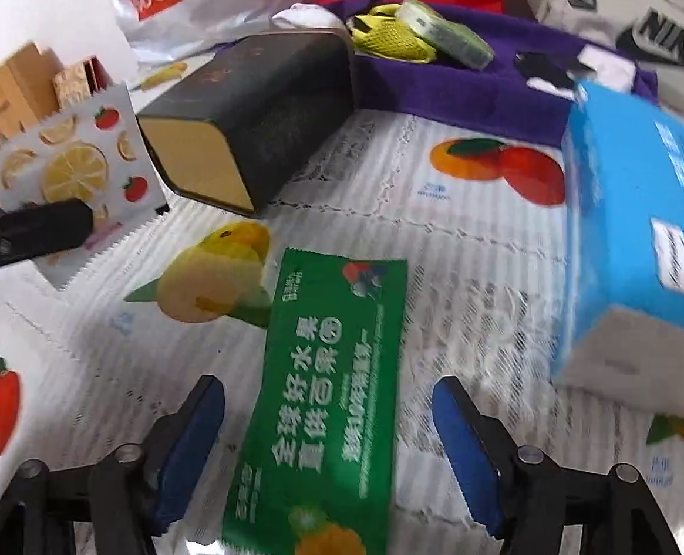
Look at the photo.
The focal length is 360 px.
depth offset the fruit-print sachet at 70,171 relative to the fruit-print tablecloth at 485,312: -4 cm
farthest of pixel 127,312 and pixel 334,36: pixel 334,36
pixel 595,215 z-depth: 11 cm
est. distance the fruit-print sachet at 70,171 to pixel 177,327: 8 cm
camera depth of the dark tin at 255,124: 15 cm
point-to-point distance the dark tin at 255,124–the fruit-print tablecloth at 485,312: 13 cm
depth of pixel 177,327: 15 cm
